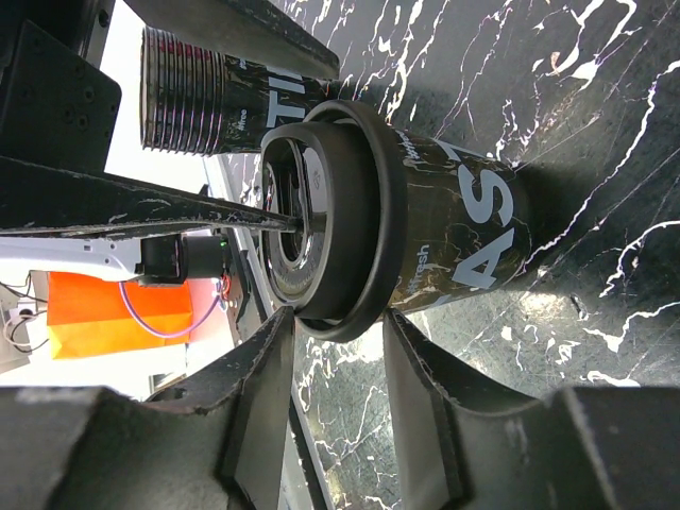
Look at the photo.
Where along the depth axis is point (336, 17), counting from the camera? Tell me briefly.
I'd say 338mm.

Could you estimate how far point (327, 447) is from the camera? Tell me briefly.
370mm or so.

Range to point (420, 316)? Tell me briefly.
About 256mm from the camera.

